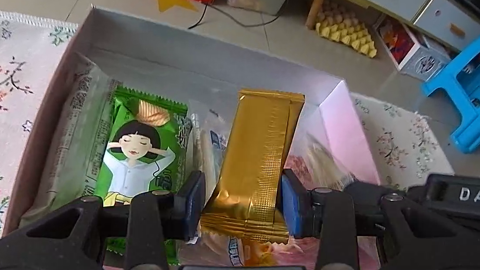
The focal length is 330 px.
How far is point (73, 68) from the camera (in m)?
0.21
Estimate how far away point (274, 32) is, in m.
1.04
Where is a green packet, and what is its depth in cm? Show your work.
Location: (148, 143)
Opposite edges: (107, 145), (185, 160)
Apparent size = √((185 - 107)² + (160 - 145)²) = 79 px
True size ≈ 4.7 cm
Distance = focal length · true size / apparent size = 330 · 4.7 / 79 = 19.6 cm
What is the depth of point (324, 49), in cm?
110.3
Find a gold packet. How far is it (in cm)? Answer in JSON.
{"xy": [240, 208], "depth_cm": 12.3}
